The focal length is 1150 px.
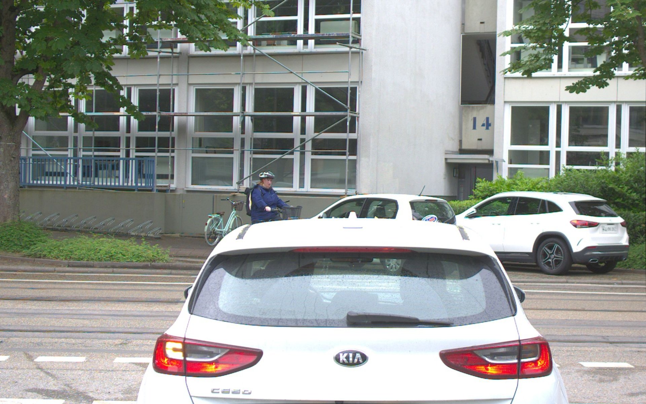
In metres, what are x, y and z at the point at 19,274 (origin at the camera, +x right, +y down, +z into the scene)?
(-4.92, 1.24, 18.79)

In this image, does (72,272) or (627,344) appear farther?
(72,272)

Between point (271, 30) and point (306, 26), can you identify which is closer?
point (306, 26)

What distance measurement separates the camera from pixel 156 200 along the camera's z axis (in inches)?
1215

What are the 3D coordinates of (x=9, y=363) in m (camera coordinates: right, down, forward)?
(-2.74, 1.44, 10.14)

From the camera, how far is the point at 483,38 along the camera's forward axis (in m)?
38.7

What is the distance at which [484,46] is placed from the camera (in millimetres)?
39031

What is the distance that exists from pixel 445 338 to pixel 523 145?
31998 millimetres

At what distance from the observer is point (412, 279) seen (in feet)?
15.0

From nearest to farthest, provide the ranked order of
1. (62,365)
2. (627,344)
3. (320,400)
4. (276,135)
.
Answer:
(320,400), (62,365), (627,344), (276,135)

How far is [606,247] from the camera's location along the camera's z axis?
2163 cm

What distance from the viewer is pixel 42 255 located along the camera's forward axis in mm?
21261

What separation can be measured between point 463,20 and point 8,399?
2916cm

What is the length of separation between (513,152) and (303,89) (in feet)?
27.0

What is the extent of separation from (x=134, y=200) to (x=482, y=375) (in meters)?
27.5

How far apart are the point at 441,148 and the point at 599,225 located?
43.6 ft

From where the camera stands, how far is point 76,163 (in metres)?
32.0

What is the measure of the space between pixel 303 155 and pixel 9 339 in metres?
20.1

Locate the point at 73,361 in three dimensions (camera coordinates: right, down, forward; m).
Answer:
(-2.21, 1.45, 10.29)

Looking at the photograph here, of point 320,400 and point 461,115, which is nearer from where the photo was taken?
point 320,400

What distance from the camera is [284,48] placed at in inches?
1239

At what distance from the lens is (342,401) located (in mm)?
4196

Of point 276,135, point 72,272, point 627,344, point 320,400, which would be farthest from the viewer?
point 276,135
